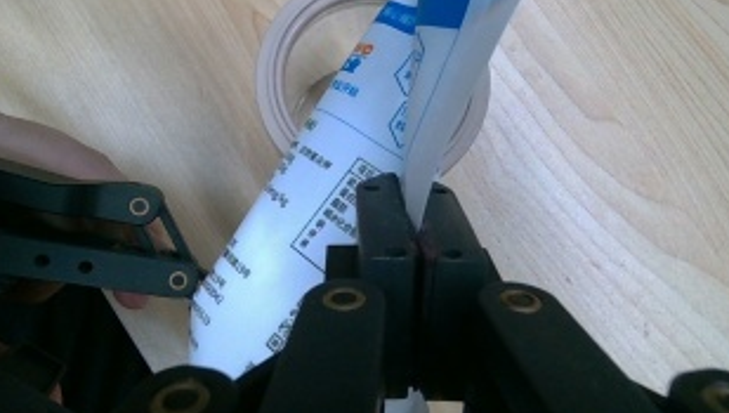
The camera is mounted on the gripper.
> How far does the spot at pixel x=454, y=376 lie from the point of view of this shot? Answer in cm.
Approximately 8.3 cm.
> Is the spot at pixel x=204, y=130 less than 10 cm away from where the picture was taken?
No.
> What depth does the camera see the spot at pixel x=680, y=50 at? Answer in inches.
Somewhere near 10.8 in.
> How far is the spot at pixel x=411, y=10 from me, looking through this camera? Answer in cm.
The spot at pixel x=411, y=10 sits about 12.0 cm away.
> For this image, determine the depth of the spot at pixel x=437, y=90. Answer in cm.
I'd say 9.3 cm.
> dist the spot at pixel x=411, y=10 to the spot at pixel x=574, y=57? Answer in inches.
I'd say 7.3 in.
